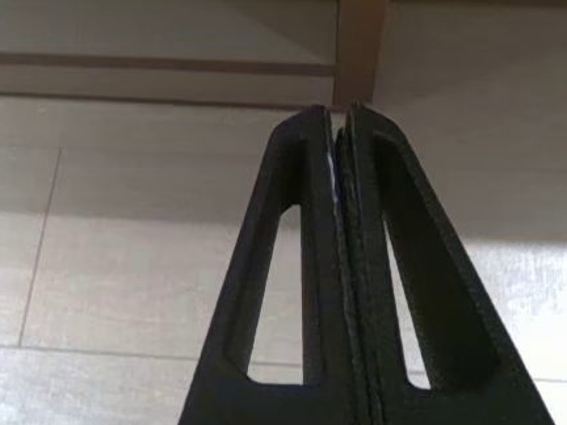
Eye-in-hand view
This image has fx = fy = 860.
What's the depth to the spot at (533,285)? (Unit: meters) 0.751 meters
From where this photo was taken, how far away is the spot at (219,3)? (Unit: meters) 0.789 meters
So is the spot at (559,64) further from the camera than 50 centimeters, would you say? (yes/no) Yes
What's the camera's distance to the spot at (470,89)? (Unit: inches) 32.8 inches
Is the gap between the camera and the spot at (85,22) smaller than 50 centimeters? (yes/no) No
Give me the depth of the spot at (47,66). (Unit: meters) 0.777 meters
